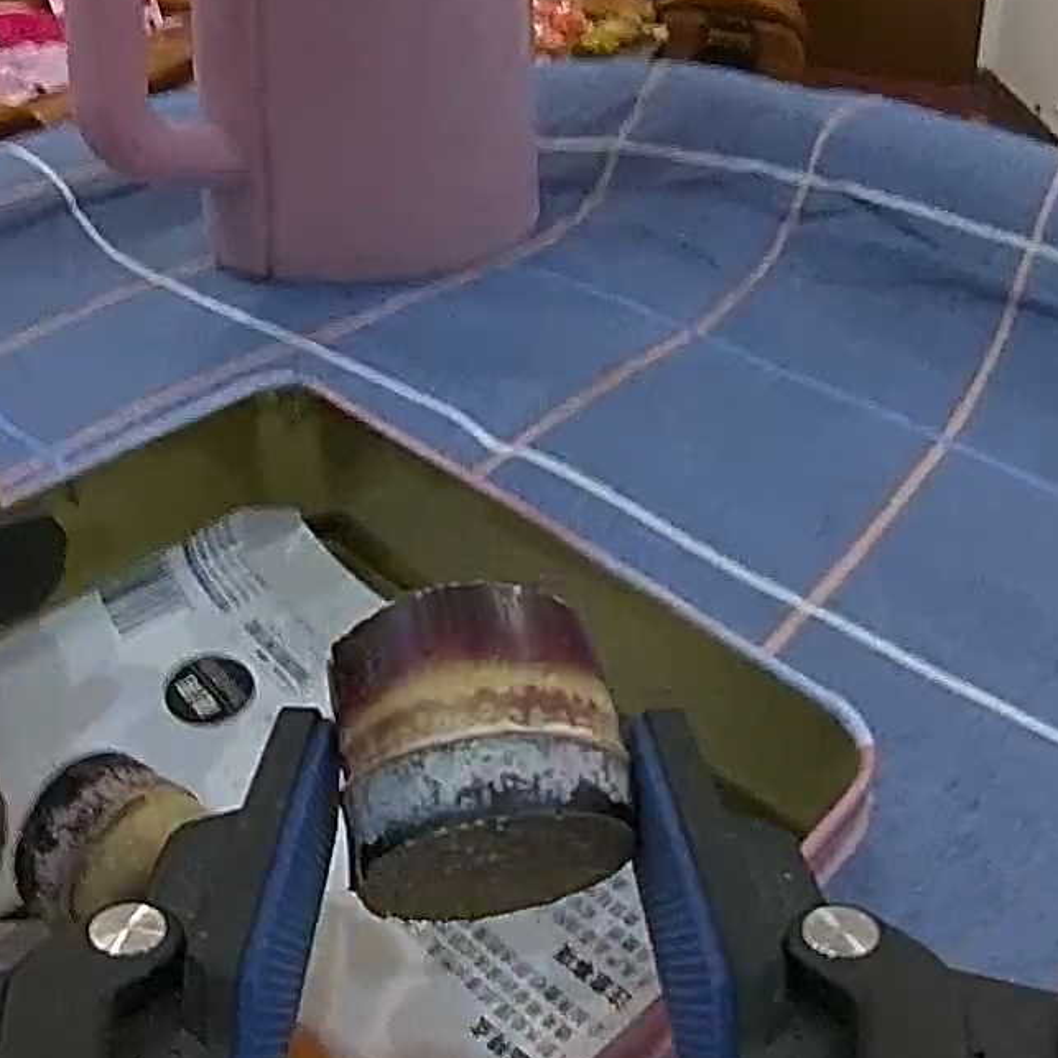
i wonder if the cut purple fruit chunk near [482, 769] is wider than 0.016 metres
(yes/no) yes
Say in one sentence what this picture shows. A gripper with blue-lined jaws holds a short, round chunk banded in purple, yellow and grey above a tray on a blue checked cloth.
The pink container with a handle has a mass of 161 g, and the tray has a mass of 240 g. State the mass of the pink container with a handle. The pink container with a handle has a mass of 161 g.
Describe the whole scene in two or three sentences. A table is covered with a blue cloth crossed by white and orange-pink lines, and a pink mug-like container with a handle stands on it. In front is an olive-green tray with printed packaging and a short banded chunk inside, while a black gripper with blue pads holds a similar chunk. Colourful items and brown furniture are visible in the background.
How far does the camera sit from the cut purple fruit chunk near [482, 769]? 0.102 metres
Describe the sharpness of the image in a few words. Somewhat soft and grainy.
